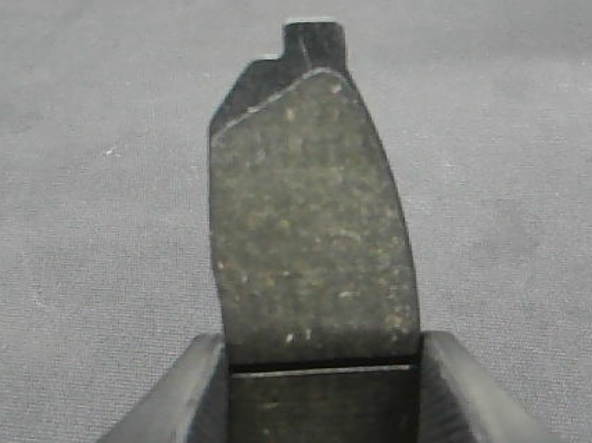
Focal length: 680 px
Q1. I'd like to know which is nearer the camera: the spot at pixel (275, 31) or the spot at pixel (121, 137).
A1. the spot at pixel (121, 137)

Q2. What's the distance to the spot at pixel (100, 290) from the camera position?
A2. 17.7in

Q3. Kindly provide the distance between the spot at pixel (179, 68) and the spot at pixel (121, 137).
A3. 4.1in

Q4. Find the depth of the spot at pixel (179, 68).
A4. 24.8in

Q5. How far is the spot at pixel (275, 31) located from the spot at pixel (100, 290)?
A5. 12.9in

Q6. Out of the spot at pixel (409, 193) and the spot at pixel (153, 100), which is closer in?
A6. the spot at pixel (409, 193)

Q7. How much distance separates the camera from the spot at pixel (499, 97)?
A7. 21.3in

